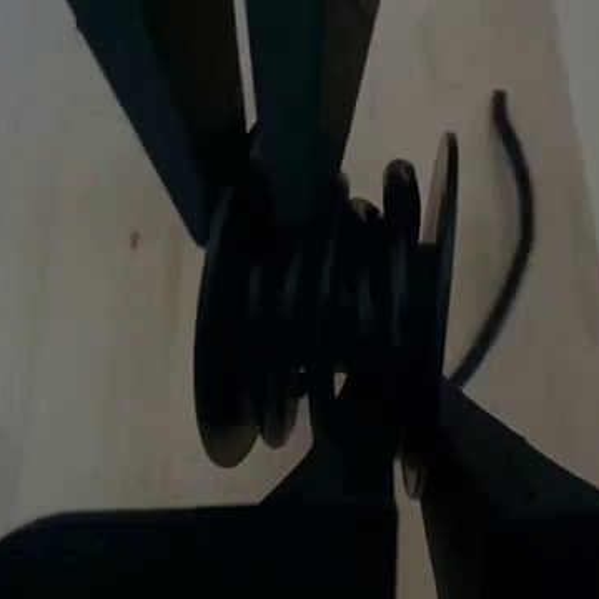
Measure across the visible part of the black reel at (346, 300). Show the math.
Actual size ≈ 4.0 cm
Edge pixels: (200, 300), (448, 300)
Size in the image = 448 - 200 = 248 px
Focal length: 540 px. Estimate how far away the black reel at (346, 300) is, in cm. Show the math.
Depth = focal length * actual size / size in the image = 540 * 4.0 / 248 = 8.7 cm
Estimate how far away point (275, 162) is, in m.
0.079
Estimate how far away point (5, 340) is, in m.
0.164
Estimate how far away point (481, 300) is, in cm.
16.5
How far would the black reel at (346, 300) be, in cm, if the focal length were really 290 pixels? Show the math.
Depth = focal length * actual size / size in the image = 290 * 4.0 / 248 = 4.7 cm
